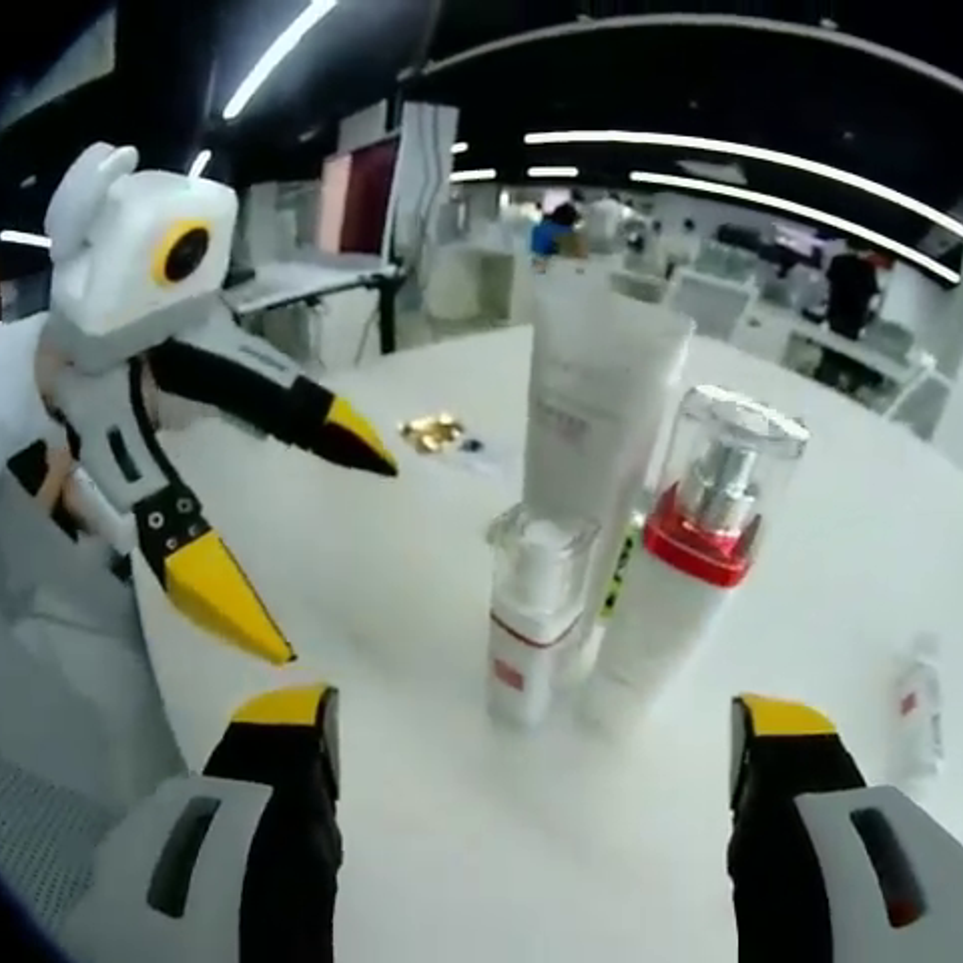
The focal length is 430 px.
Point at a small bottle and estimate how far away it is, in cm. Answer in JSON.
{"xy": [540, 566], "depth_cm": 13.0}
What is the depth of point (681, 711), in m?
0.205
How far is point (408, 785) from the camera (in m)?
0.160
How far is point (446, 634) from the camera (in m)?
0.235
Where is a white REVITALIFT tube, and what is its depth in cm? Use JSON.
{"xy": [606, 362], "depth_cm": 12.8}
